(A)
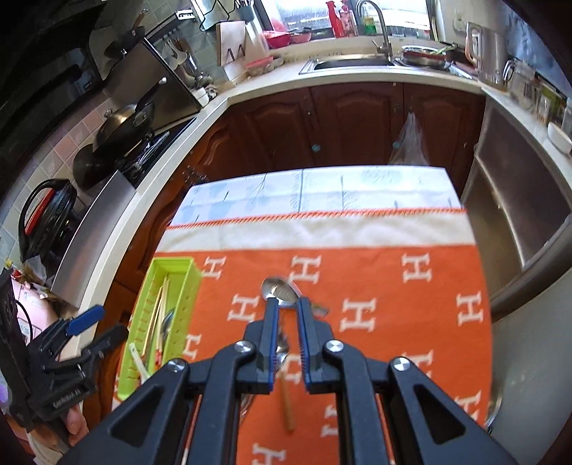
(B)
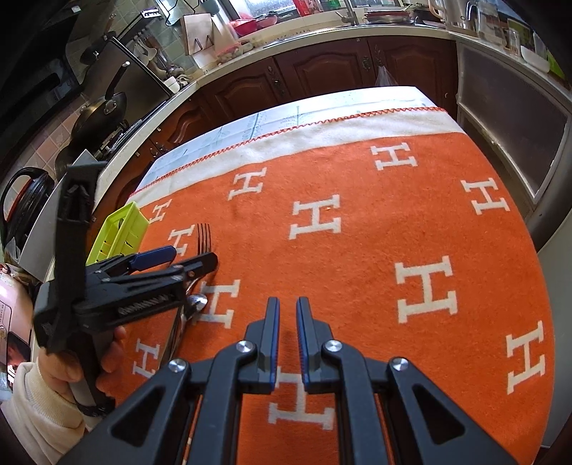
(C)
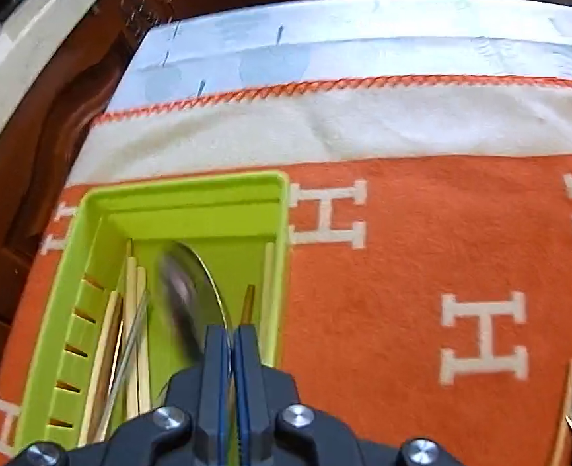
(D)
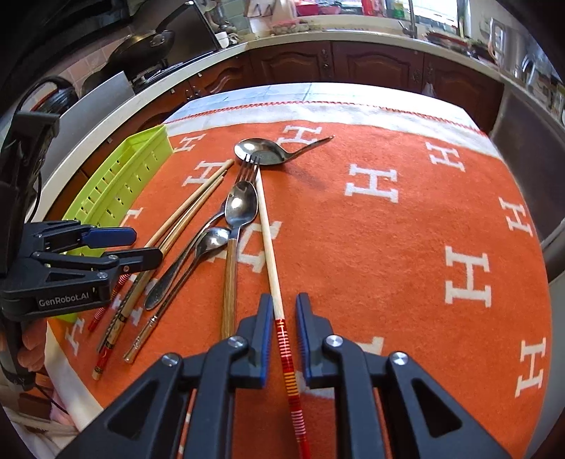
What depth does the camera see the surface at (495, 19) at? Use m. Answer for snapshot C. 0.297
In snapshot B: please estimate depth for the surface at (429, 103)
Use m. 0.245
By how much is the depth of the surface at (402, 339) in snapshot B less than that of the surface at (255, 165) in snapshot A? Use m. 0.930
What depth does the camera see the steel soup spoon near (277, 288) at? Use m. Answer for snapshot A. 0.326
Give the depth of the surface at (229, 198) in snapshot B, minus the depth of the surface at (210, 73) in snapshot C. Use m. -0.065
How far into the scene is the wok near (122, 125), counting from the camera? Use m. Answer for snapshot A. 0.471
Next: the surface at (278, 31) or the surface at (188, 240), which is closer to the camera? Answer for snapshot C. surface at (188, 240)
